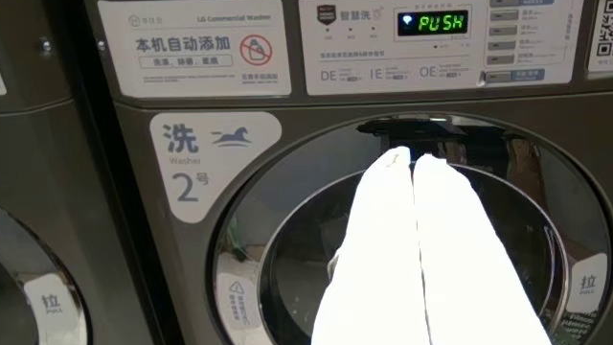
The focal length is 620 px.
What's the as-the-crow-flies distance from point (200, 178) to point (357, 160), in mm? Tell me briefly.
Answer:
189 mm
Please tell me the depth of point (136, 15) as seen from the camera. Measure in mm. Tell me briefly.
Answer:
Maybe 661 mm.
Which one's further back, point (524, 9) or point (598, 222)? Tell me briefly.
Answer:
Point (598, 222) is the farther one.
does point (154, 241) sit closer to the lens than point (357, 160) does
Answer:
No.
What's the length of the vector from point (598, 222) to point (154, 241), in mm? Tell me briefly.
Answer:
577 mm
Point (200, 178) is how far from the camera, in mm? Tell me briefly.
Answer:
It's roughly 762 mm from the lens.
